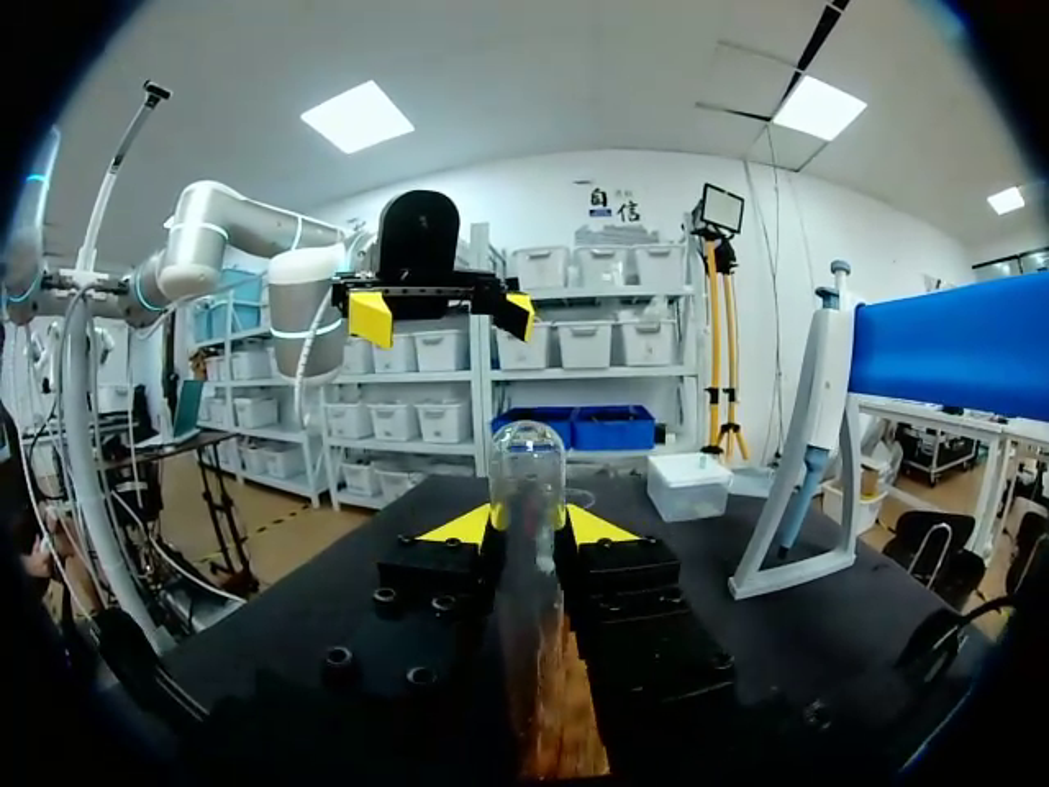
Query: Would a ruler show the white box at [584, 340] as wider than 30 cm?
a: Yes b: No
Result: b
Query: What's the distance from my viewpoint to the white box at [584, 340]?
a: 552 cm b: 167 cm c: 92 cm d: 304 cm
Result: b
